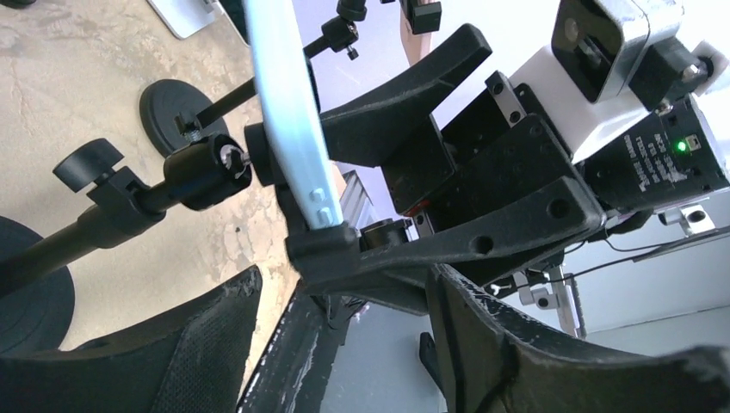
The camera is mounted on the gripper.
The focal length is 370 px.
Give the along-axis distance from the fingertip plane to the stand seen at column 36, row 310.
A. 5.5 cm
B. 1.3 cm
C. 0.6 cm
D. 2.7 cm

D

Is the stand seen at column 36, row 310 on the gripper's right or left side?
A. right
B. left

B

